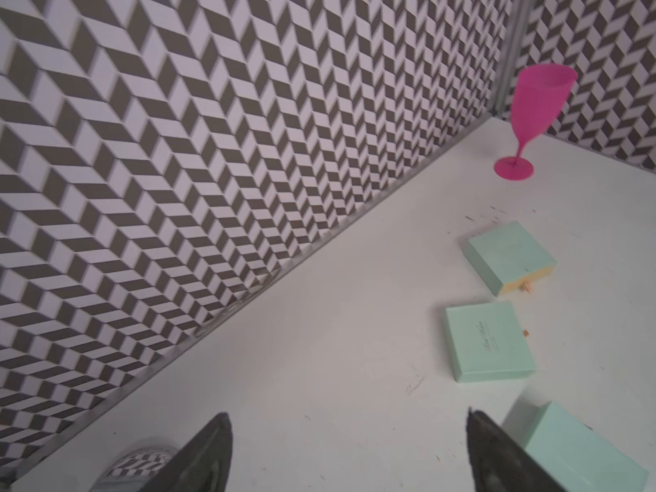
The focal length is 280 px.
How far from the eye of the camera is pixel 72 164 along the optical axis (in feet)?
0.940

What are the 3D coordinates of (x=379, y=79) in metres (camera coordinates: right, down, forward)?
(0.089, -0.265, 0.478)

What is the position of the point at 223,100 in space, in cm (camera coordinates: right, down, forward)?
(-12.9, -16.9, 34.3)

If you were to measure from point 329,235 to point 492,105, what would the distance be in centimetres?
53.7

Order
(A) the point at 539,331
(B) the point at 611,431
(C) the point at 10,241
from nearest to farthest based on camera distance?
(C) the point at 10,241
(B) the point at 611,431
(A) the point at 539,331

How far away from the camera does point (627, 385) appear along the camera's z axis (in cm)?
33.3

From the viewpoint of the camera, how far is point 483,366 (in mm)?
334

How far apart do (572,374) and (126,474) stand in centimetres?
59.5

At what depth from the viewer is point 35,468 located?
1.292 feet

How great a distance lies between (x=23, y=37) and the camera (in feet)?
0.749

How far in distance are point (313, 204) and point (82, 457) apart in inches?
19.93

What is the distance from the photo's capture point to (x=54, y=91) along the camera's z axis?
9.98 inches

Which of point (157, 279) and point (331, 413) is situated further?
point (157, 279)

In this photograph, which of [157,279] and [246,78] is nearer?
[246,78]

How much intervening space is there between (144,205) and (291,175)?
8.58 inches

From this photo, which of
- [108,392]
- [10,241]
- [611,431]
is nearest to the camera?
[10,241]

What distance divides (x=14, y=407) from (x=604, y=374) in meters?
0.786

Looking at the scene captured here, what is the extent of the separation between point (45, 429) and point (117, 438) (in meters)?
0.129

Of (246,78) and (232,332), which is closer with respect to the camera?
(246,78)

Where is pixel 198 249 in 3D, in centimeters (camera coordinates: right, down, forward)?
(-20.2, 0.6, 42.7)

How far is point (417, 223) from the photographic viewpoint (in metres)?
0.524

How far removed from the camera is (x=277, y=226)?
1.638 ft

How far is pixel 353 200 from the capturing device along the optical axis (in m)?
0.590
